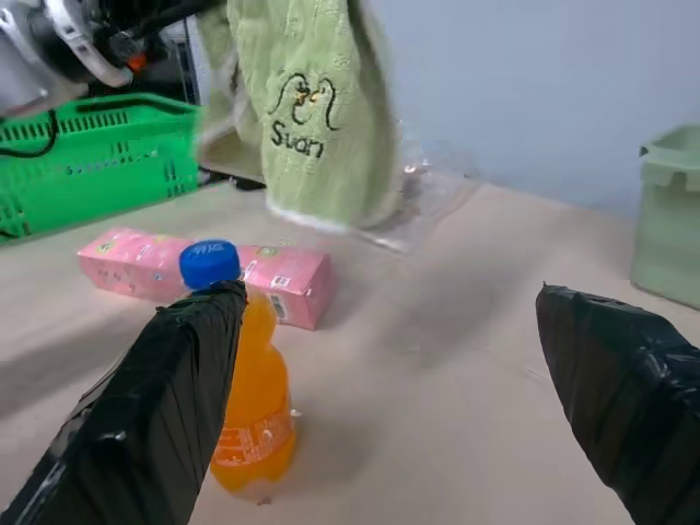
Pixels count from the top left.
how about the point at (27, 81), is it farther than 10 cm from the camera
yep
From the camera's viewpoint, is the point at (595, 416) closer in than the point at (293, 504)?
yep
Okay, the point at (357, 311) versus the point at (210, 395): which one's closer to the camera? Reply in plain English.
The point at (210, 395) is closer.
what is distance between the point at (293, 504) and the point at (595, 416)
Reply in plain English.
It comes to 22.0 cm.
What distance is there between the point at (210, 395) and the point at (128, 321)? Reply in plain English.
They're about 38.5 cm apart.
